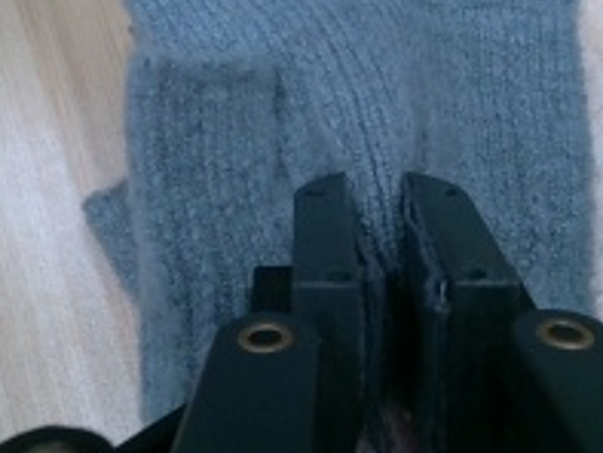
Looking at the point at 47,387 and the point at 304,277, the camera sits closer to the point at 304,277.
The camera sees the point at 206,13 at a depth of 110 millimetres.
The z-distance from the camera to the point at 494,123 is 120 millimetres.
